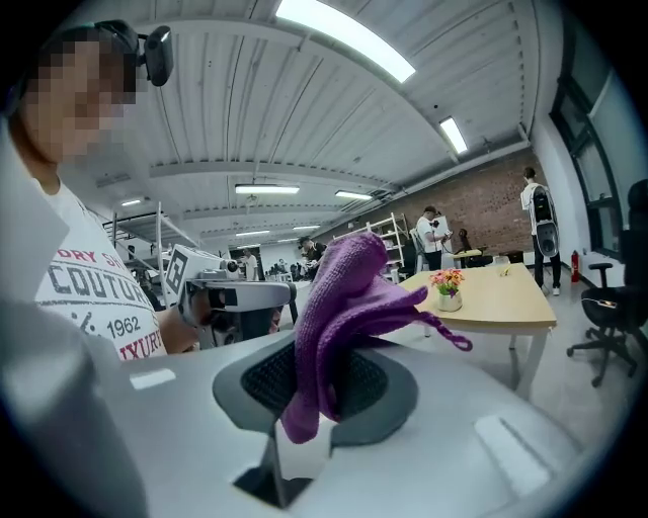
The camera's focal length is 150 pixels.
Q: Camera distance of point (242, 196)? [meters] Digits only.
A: 3.409
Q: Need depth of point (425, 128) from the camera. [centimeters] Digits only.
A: 189.9
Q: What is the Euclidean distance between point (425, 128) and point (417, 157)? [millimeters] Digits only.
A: 1027
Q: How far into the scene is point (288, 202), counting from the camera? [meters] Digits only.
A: 4.469
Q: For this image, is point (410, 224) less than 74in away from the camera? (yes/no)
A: no
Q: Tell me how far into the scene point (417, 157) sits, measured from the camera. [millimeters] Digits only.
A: 2839
